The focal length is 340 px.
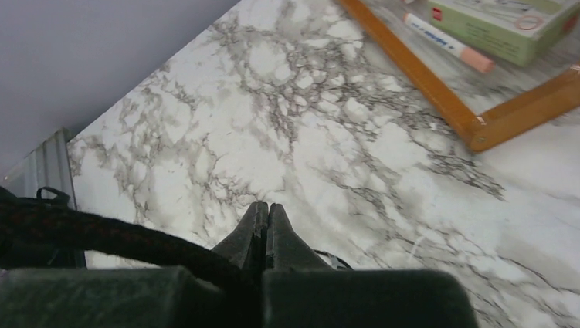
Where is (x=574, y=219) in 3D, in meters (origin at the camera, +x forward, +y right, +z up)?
(0.239, 0.201, -0.039)

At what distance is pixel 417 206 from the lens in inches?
11.33

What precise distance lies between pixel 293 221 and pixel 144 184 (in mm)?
235

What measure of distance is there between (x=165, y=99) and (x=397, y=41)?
36.3 centimetres

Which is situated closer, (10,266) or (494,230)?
(494,230)

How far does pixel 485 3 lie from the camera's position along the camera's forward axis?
30.6 cm

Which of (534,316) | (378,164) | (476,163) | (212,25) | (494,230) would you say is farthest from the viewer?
(212,25)

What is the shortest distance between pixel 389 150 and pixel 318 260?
262 millimetres

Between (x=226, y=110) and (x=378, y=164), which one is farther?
(x=226, y=110)

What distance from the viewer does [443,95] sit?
12.15 inches

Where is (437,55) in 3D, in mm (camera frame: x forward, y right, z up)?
(350, 152, 113)

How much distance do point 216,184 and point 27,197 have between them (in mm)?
368

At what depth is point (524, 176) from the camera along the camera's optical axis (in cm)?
26.7

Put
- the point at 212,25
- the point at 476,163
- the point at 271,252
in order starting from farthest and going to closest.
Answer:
the point at 212,25, the point at 476,163, the point at 271,252

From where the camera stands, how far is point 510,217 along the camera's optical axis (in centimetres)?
25.6

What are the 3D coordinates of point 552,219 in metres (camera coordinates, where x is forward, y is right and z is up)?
(0.244, 0.190, -0.040)

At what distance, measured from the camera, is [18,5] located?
1.633 ft

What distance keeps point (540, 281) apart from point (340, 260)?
13.9 centimetres

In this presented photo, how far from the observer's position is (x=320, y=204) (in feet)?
1.066

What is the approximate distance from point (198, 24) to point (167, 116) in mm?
246

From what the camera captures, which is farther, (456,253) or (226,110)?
(226,110)

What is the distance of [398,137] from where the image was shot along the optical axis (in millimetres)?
331

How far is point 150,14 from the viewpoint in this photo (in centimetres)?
60.0
